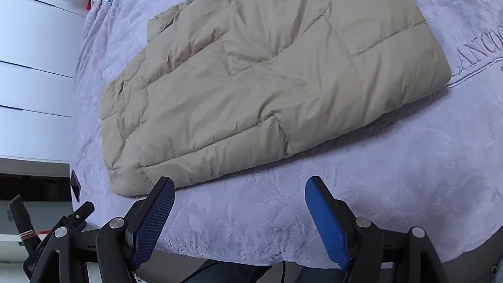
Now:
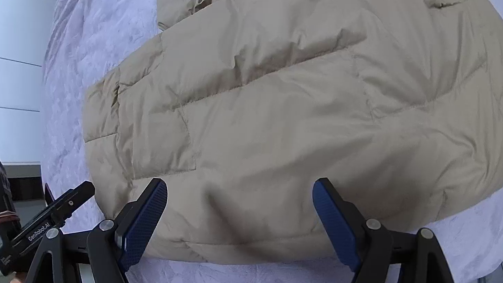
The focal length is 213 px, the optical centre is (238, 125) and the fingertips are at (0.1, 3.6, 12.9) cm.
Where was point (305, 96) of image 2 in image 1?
[193, 70]
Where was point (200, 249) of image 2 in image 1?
[149, 172]
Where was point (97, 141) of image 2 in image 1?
[108, 118]
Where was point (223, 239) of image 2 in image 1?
[155, 157]
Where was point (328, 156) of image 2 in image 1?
[198, 99]
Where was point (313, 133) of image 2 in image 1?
[192, 89]
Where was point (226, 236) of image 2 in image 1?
[155, 154]
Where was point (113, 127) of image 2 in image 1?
[118, 107]
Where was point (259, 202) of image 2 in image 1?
[167, 129]
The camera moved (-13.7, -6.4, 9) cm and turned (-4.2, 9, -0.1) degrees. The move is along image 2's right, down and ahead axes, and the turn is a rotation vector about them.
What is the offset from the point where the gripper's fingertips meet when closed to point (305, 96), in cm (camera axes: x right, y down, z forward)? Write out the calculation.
In image 1: (193, 70)
Lens distortion: small
With the camera's turn undone = (193, 70) rotated by (4.2, -9, 0.1) degrees = (155, 50)
Shift in x = 155 − 305 = -150 px
Pixels from centre = 155 − 238 = -83 px
Depth = (focal length × move right − pixels from centre × move ahead) ÷ shift = (213 × (-13.7) − (-83) × 9) ÷ (-150) = (-2918.1 − (-747)) ÷ (-150) = -2171.1 ÷ (-150) = 14.5 cm
Right of the camera ≈ 4.8 cm
Down from the camera ≈ -2.1 cm
Offset = (right, down, depth) − fingertips = (4.8, -2.1, 14.5) − (0.1, 3.6, 12.9) = (4.7, -5.7, 1.6) cm
Between the fingers? no
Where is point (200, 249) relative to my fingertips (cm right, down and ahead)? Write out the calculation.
In image 1: (149, 172)
Lens distortion: too large to triangulate
Depth ≈ 17.1 cm
Right of the camera ≈ -3.6 cm
Down from the camera ≈ 11.4 cm
Offset = (right, down, depth) − fingertips = (-3.6, 11.4, 17.1) − (0.1, 3.6, 12.9) = (-3.7, 7.8, 4.2) cm
Between the fingers? no
